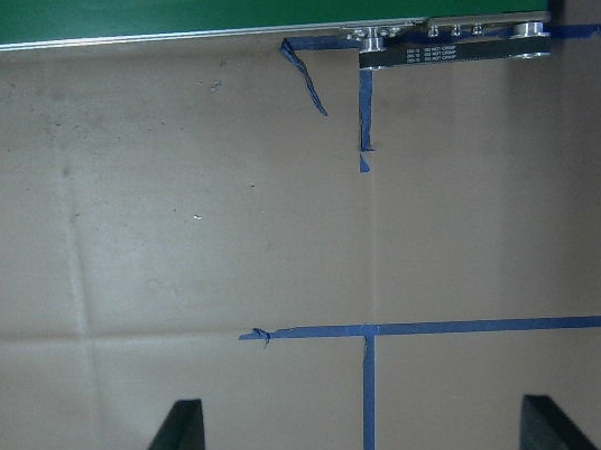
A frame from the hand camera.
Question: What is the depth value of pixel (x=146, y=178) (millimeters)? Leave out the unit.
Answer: 431

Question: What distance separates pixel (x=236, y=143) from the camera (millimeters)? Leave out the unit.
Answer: 422

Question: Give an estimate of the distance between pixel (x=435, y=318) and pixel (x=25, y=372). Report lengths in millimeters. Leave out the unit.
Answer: 367

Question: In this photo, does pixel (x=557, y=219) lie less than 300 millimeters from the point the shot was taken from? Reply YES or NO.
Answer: NO

